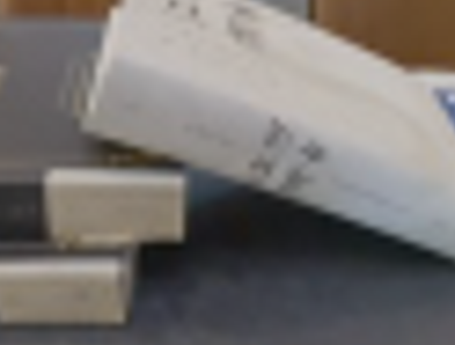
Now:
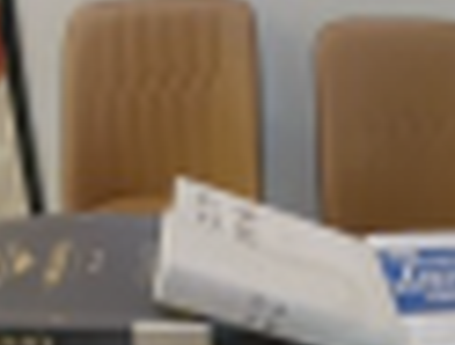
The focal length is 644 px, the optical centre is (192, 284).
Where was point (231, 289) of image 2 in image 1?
[227, 110]
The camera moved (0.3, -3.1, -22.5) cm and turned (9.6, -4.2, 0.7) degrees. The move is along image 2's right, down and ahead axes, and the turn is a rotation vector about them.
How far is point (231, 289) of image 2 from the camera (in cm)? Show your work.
Match in image 1: (227, 110)
Lens distortion: too large to triangulate
Depth by eye ~ 48.1 cm
